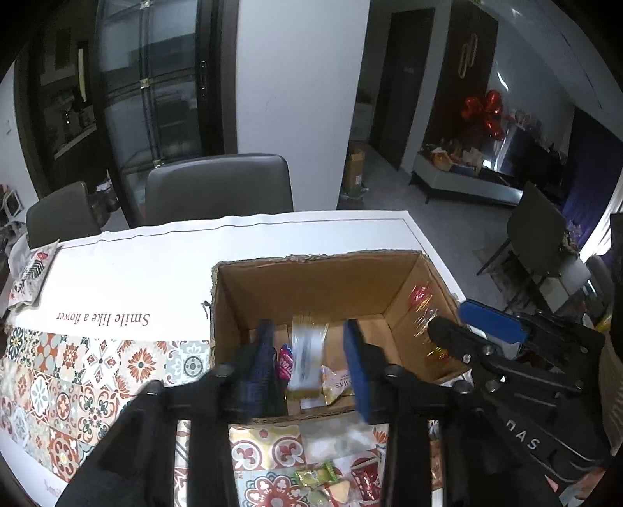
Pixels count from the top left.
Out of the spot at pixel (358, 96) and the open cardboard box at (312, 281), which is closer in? open cardboard box at (312, 281)
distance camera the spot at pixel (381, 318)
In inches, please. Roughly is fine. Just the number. 14
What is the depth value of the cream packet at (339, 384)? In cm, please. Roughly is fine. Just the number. 26
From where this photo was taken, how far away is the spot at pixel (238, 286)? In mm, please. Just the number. 244
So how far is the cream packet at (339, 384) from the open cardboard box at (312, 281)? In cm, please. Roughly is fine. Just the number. 13
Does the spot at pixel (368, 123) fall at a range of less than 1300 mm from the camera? No.
